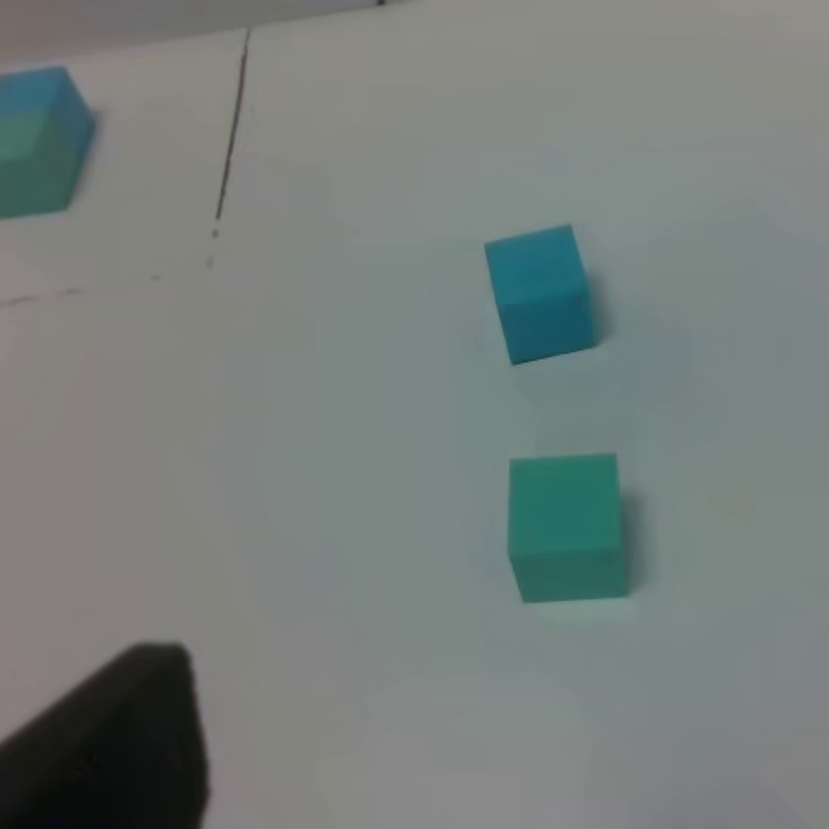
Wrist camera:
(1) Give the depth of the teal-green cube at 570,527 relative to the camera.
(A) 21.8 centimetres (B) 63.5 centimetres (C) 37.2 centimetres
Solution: C
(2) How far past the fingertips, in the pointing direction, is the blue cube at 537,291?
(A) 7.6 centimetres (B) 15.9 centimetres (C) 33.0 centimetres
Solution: C
